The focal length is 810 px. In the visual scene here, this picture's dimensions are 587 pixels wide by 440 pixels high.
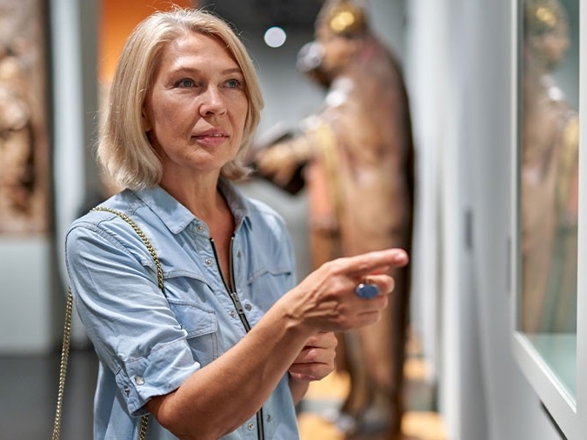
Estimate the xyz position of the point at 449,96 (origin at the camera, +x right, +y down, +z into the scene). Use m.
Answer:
(0.62, -0.49, 3.24)

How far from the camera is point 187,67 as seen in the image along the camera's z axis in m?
1.13

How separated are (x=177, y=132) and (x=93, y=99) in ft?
15.0

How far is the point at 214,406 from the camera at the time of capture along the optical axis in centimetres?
99

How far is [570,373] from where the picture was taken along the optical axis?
1272 millimetres

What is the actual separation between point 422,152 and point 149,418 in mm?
4037

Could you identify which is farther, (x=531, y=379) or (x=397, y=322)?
(x=397, y=322)

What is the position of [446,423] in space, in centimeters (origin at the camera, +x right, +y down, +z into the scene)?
(67, 89, 355)

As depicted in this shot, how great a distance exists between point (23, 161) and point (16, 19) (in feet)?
3.04

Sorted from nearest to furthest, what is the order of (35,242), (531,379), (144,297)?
1. (144,297)
2. (531,379)
3. (35,242)

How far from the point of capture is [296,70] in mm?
6719

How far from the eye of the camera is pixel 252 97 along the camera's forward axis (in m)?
1.21

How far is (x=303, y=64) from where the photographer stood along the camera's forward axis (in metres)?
3.82

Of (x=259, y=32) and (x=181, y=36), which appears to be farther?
(x=259, y=32)

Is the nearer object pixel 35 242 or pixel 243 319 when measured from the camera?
pixel 243 319

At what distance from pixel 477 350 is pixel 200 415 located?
5.01 ft

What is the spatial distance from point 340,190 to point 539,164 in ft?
6.11

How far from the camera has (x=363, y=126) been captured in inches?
137

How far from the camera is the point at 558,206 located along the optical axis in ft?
4.93

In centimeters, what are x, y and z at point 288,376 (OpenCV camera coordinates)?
(-1, 25, 131)

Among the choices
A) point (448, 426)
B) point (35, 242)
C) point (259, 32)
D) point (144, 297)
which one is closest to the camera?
point (144, 297)

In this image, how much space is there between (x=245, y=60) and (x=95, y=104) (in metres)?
4.56

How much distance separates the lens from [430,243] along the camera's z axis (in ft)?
15.3
